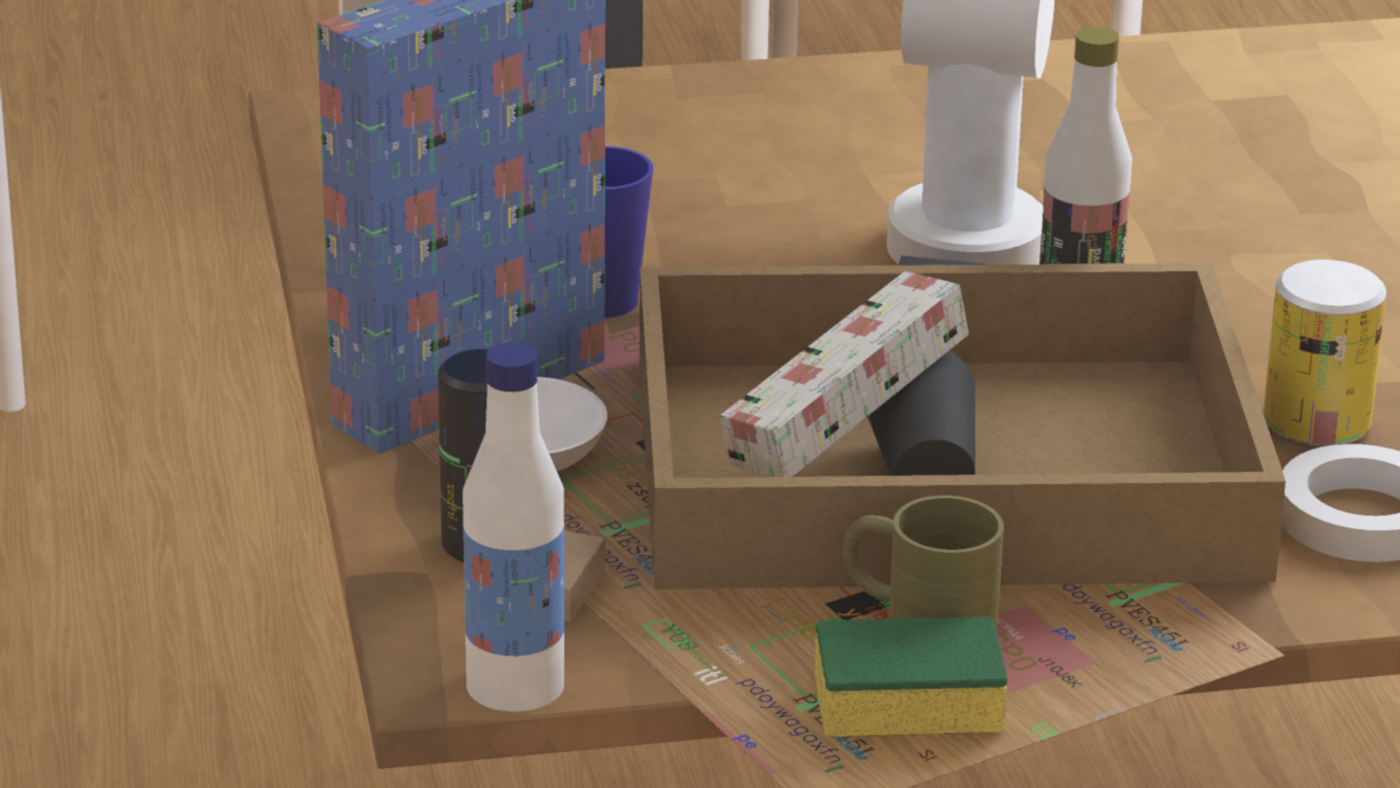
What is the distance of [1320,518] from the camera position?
257.4 cm

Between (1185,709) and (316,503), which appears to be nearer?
(1185,709)

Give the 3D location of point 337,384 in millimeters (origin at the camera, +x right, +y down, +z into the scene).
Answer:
(-245, -6, 2686)

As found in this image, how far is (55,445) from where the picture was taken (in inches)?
154.09

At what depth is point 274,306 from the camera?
4.173 m

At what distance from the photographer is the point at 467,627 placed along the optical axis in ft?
7.884

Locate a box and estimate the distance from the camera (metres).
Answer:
(844, 375), 2.561 metres

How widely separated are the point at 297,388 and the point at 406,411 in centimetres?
136.1

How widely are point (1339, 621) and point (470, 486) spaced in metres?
0.570

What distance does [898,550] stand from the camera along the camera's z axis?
8.012 feet

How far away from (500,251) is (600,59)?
146 mm

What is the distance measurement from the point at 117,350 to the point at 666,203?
1.221 m

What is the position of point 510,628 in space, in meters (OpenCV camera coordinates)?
(-0.114, 0.141, 2.380)

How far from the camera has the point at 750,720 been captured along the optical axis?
240.3 cm

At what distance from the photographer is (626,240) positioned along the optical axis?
2.819 metres

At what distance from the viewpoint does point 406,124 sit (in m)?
2.576

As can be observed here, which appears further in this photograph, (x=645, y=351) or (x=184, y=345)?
(x=184, y=345)
